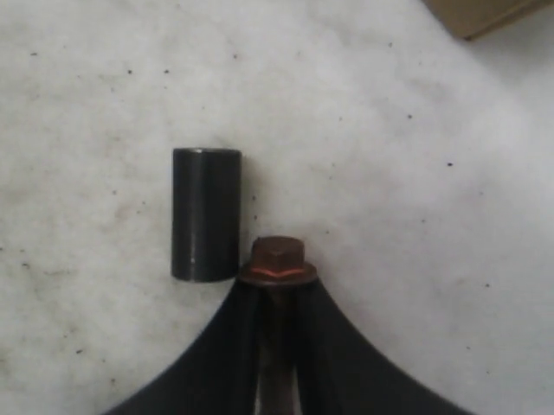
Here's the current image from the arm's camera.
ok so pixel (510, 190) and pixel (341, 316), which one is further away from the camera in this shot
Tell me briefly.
Pixel (510, 190) is further.

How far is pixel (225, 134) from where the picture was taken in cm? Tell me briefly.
It's about 11.9 centimeters away.

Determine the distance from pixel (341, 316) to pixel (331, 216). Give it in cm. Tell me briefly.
I get 3.6 centimeters.

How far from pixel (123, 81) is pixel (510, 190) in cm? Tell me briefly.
approx 11.4 centimeters

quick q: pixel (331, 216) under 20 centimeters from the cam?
Yes.

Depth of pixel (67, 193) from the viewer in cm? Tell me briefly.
Its depth is about 11.8 centimeters.

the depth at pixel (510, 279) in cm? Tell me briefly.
I'd say 12.7 centimeters.

